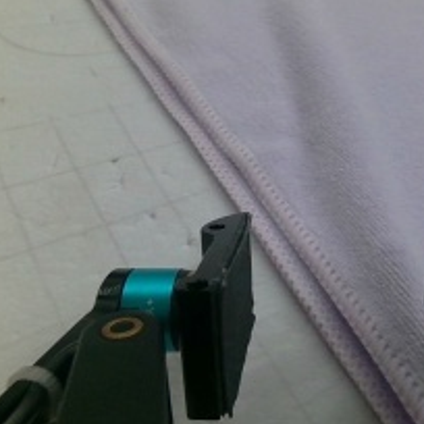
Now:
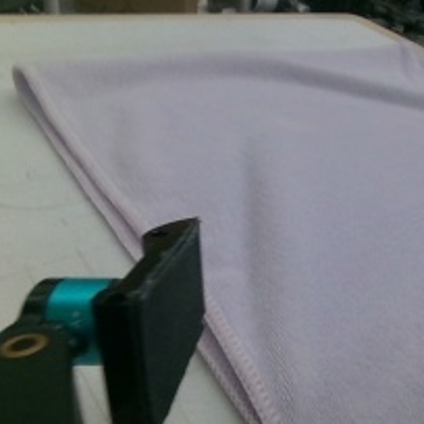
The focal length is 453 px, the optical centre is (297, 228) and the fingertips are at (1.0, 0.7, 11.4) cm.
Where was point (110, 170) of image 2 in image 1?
[146, 17]
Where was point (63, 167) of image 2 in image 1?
[92, 12]
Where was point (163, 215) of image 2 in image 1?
[207, 69]
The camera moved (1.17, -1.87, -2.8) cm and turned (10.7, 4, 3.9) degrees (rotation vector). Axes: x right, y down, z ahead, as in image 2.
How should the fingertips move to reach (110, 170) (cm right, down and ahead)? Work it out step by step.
Match in image 1: (146, 17)
Lens distortion: small
Without the rotation = (146, 17) rotated by (-10.7, -4, -3.9) degrees = (110, 120)
Parallax in y = 120 - 170 = -50 px
Pixels from centre = 120 - 228 = -108 px
Depth = (focal length × move down - pixels from centre × move ahead) / parallax = (453 × (-1.87) - (-108) × (-2.8)) / (-50) = (-847.11 - 302.4) / (-50) = -1149.51 / (-50) = 23.0 cm
Right of the camera = (x - centre x) × depth / focal length = (110 - 297) × 23.0 / 453 = -9.5 cm
Down from the camera = (y - centre y) × depth / focal length = (170 - 228) × 23.0 / 453 = -2.9 cm
Offset = (right, down, depth) - fingertips = (-9.5, -2.9, 23.0) - (1.0, 0.7, 11.4) = (-10.5, -3.6, 11.6) cm
Would closing now pinch that exact spot? no
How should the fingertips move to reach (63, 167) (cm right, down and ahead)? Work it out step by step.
Match in image 1: (92, 12)
Lens distortion: small
Without the rotation = (92, 12) rotated by (-10.7, -4, -3.9) degrees = (56, 117)
Parallax in y = 117 - 167 = -50 px
Pixels from centre = 117 - 228 = -111 px
Depth = (focal length × move down - pixels from centre × move ahead) / parallax = (453 × (-1.87) - (-111) × (-2.8)) / (-50) = (-847.11 - 310.8) / (-50) = -1157.91 / (-50) = 23.2 cm
Right of the camera = (x - centre x) × depth / focal length = (63 - 297) × 23.2 / 453 = -12.0 cm
Down from the camera = (y - centre y) × depth / focal length = (167 - 228) × 23.2 / 453 = -3.1 cm
Offset = (right, down, depth) - fingertips = (-12.0, -3.1, 23.2) - (1.0, 0.7, 11.4) = (-13.0, -3.8, 11.8) cm
Would closing now pinch that exact spot? no
